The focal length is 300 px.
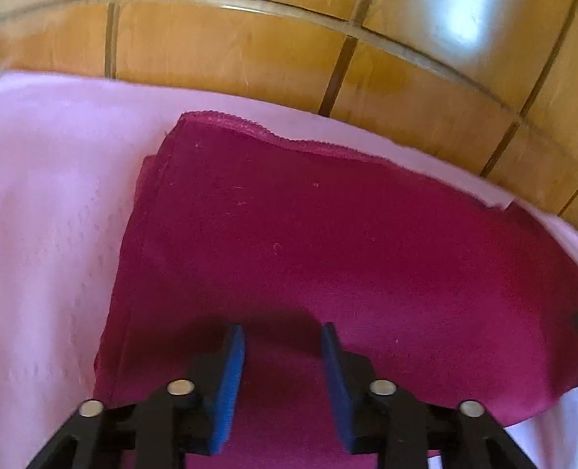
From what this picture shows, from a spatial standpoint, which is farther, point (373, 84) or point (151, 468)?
point (373, 84)

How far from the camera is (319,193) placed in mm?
233

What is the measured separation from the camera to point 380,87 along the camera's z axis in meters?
0.451

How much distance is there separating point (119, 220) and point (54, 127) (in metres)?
0.222

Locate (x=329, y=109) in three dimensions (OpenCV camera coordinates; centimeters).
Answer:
(7.0, -21.8, 48.9)

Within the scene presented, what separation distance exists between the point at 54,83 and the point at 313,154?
1.622 feet

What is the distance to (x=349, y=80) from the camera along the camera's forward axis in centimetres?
44.6

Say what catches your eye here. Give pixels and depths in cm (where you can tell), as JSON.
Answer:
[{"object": "glossy wooden panelled wall", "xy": [282, 30], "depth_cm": 38.4}, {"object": "dark red garment", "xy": [307, 244]}]

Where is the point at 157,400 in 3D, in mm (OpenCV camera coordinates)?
(-37, 46, 69)

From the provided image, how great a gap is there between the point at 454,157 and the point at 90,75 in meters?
0.727

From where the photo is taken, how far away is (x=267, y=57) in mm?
419

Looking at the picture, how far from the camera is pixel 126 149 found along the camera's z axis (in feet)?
0.961

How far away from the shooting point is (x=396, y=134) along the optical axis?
51.9 cm

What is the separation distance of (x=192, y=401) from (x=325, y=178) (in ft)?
0.670

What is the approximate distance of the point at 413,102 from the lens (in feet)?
1.529

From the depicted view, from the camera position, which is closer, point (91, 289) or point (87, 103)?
point (91, 289)

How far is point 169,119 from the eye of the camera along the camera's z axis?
35.4cm

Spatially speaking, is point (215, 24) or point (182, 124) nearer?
point (182, 124)
